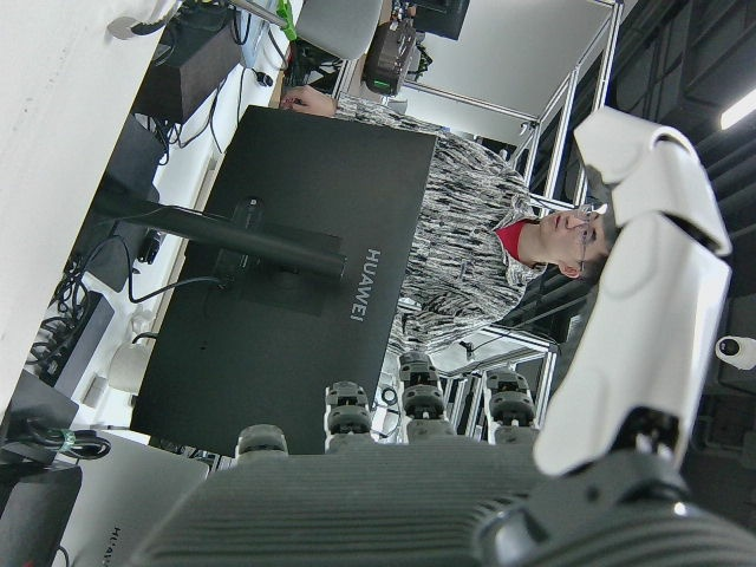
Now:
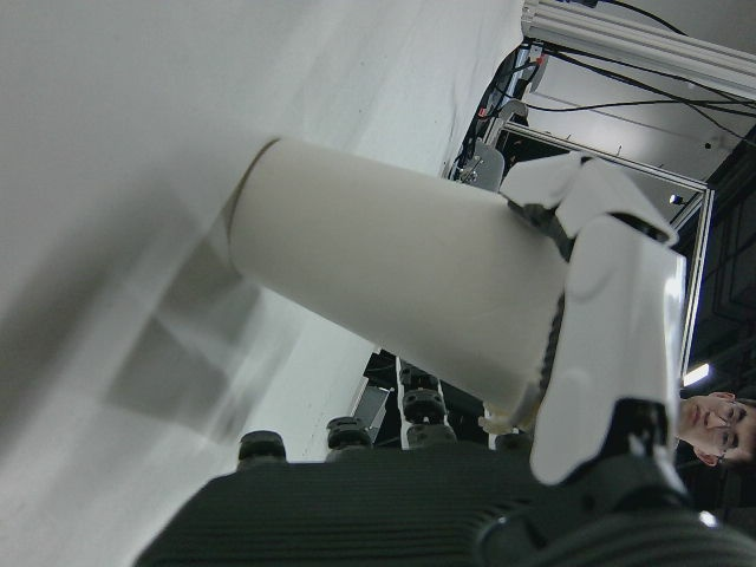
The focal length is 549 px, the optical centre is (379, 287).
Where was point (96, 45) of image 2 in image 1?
out of view
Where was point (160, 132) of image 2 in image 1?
out of view
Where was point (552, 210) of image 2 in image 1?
on the gripper
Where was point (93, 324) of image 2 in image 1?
out of view
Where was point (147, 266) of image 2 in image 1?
out of view
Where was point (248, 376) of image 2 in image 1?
out of view
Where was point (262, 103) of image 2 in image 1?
out of view
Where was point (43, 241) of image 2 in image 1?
out of view
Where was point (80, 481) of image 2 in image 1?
out of view
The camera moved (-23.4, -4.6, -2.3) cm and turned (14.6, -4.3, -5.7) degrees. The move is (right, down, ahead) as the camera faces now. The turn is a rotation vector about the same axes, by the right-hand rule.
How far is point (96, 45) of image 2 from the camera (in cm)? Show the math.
In image 1: out of view, so can't triangulate
Depth by eye ≈ 10.5 cm
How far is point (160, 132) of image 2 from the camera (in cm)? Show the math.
In image 1: out of view, so can't triangulate
Depth by eye ≈ 13.2 cm
